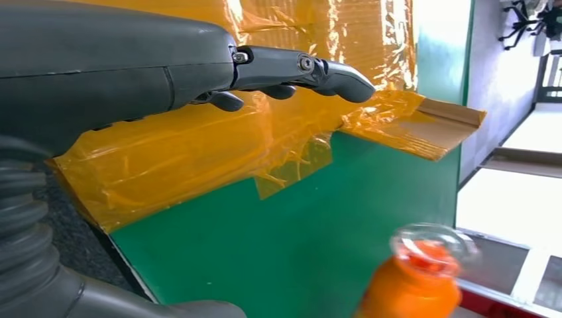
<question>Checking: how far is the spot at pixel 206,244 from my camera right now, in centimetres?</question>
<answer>About 24.7 cm.</answer>
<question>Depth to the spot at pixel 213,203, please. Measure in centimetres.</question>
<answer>About 24.4 cm.</answer>
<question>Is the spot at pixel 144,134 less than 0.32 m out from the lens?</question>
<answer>Yes.</answer>
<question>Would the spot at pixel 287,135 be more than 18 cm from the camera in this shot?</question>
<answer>Yes.</answer>
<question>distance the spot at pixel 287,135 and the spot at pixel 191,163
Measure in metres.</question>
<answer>About 0.095 m.</answer>
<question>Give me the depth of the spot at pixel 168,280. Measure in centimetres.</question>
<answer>About 23.2 cm.</answer>
